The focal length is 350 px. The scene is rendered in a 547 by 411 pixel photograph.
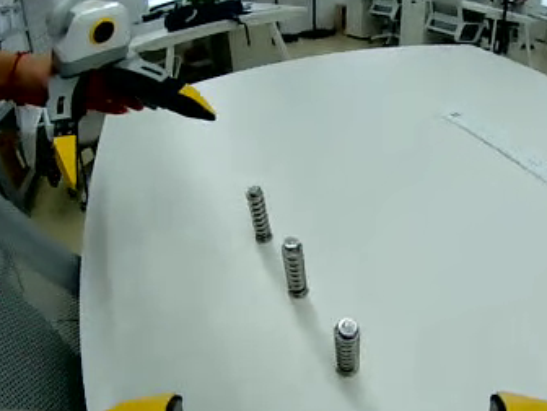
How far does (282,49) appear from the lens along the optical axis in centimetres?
226.9

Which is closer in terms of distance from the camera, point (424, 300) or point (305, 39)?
point (424, 300)

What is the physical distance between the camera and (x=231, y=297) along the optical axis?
0.293 meters

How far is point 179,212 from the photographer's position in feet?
1.320

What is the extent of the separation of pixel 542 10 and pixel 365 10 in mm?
3751

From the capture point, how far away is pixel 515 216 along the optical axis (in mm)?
317

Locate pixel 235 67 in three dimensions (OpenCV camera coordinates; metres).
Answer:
(-0.387, -1.259, 2.971)

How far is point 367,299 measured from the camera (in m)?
0.269

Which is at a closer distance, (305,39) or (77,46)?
(77,46)

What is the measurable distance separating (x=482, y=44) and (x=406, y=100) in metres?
3.614

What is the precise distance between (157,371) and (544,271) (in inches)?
14.38

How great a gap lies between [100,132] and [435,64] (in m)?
1.706

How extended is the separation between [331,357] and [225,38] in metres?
3.185

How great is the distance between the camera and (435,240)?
1.010 ft

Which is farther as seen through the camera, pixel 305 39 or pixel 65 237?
pixel 305 39

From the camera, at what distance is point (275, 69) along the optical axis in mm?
831

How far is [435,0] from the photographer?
116.48 inches

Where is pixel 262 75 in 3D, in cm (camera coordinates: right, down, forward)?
(-3.5, -31.5, 79.7)

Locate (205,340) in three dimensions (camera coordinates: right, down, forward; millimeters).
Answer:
(-58, 107, 261)

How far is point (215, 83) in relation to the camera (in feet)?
2.622

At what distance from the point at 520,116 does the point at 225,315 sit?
62.8cm

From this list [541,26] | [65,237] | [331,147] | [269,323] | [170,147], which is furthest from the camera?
[541,26]

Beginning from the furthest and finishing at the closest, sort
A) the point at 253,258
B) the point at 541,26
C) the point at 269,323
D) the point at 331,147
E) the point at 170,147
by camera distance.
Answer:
the point at 541,26, the point at 170,147, the point at 331,147, the point at 253,258, the point at 269,323
